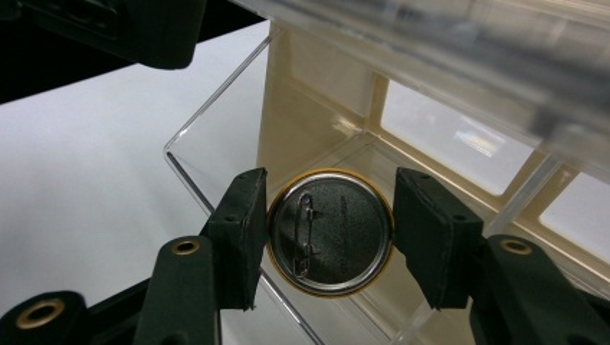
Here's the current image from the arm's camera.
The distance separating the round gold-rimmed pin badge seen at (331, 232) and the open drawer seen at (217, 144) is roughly 211 mm.
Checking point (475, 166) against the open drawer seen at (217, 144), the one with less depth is point (475, 166).
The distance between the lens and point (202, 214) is 223 mm.
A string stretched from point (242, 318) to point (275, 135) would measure 109 mm.
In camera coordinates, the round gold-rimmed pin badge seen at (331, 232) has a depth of 88 mm.
